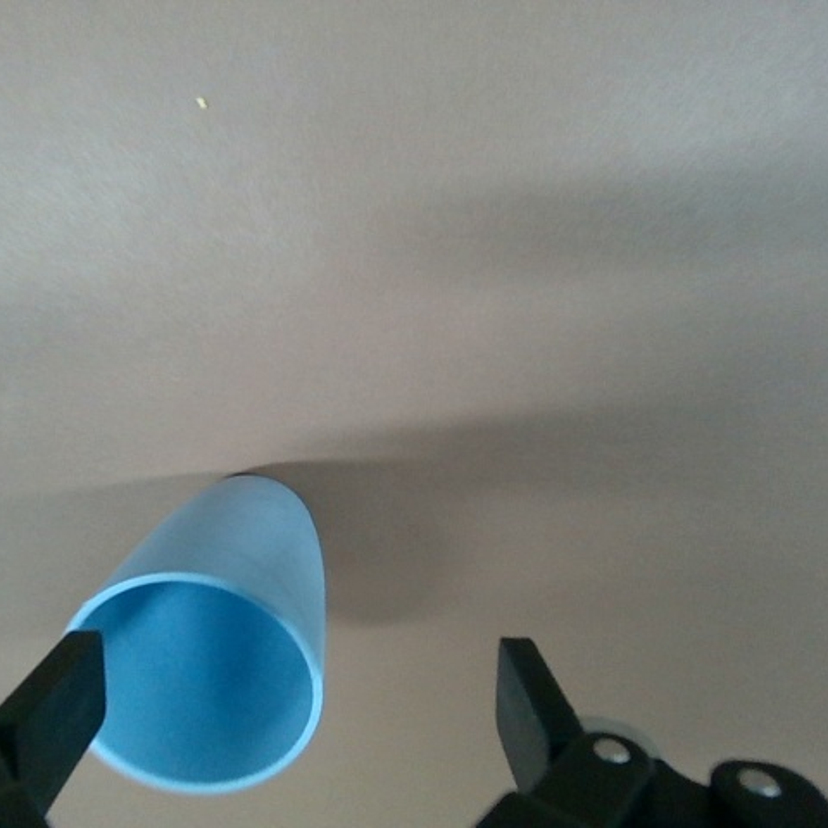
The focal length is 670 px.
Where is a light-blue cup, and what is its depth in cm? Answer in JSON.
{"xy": [219, 640], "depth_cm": 26.5}
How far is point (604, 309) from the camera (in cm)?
25.8
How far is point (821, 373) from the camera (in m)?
0.26
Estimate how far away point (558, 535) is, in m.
0.29
